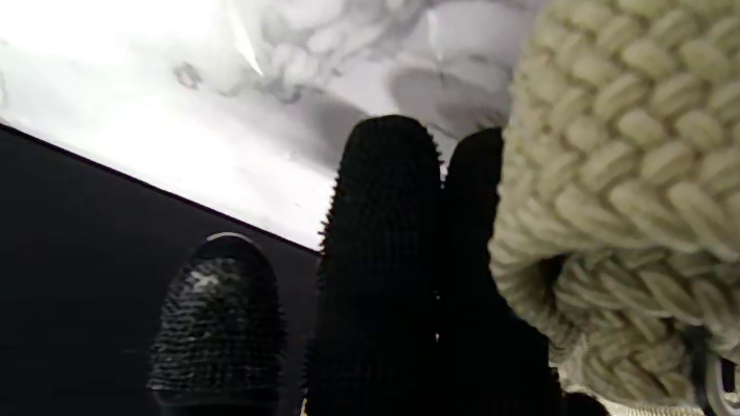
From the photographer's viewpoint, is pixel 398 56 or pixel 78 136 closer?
pixel 398 56

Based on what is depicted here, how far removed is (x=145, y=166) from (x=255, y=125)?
4.7cm

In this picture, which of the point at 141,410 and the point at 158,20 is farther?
the point at 141,410

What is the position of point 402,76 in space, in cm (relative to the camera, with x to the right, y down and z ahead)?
(0.6, -2.2, 10.1)

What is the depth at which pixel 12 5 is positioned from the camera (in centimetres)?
10.8

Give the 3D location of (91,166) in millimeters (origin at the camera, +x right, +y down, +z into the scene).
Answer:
(-69, -10, 162)

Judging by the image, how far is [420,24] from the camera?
0.09 m

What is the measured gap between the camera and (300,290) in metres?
0.20

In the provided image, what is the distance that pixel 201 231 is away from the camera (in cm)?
17.6

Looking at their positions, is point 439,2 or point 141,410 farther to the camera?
point 141,410

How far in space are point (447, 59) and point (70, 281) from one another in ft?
0.37

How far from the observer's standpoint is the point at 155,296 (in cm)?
16.4

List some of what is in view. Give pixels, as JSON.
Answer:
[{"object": "small rolled coil", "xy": [672, 168]}]

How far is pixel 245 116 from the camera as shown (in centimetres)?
12.5

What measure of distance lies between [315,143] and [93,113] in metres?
0.05

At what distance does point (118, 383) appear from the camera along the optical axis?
0.506ft

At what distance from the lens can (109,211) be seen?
16.3 centimetres
